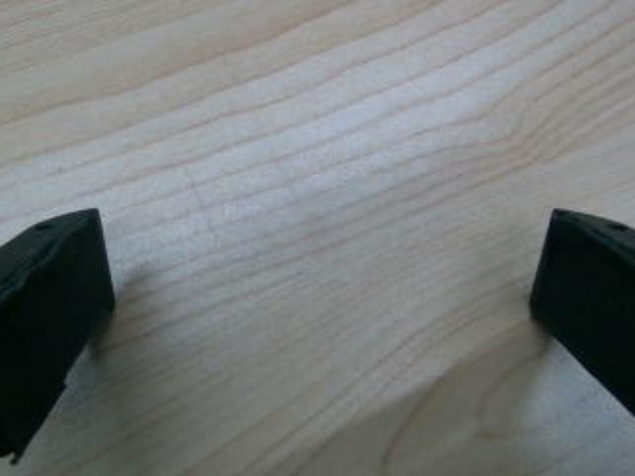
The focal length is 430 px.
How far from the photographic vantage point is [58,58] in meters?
0.117

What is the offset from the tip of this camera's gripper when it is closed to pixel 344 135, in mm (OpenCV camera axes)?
(4, -29, 1)

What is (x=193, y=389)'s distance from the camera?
0.284ft

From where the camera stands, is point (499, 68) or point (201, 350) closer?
point (201, 350)

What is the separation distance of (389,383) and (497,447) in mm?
24

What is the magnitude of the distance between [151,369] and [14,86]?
0.087 meters

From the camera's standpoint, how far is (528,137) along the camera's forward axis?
0.117m

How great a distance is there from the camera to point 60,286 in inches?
2.57

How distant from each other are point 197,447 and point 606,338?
7.5cm

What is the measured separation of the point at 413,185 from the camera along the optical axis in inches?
4.30

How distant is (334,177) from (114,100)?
0.207ft

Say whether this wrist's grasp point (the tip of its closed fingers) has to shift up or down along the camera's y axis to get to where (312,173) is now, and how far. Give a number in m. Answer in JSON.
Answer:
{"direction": "up", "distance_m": 0.018}

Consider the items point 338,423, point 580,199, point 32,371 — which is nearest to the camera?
point 32,371

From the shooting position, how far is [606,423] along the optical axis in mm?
91

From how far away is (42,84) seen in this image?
113mm

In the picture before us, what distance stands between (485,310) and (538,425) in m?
0.025

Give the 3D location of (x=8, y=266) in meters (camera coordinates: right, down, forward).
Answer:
(-0.044, 0.004, 0.058)

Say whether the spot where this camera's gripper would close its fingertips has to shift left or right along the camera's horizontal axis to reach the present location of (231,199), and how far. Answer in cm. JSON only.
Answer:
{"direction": "left", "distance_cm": 2.4}

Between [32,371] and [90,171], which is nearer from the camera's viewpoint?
[32,371]

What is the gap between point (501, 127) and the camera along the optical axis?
0.118 metres

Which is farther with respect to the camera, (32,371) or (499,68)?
(499,68)

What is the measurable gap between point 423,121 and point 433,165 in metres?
0.014

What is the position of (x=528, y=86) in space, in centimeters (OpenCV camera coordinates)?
(5.9, -4.3, 12.4)

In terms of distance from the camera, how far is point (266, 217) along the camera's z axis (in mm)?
103

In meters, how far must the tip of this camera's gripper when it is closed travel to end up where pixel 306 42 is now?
0.061

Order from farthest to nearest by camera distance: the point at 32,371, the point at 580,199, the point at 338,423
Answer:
the point at 580,199 > the point at 338,423 > the point at 32,371

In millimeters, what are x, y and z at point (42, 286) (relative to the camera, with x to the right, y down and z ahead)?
(-41, 7, 61)
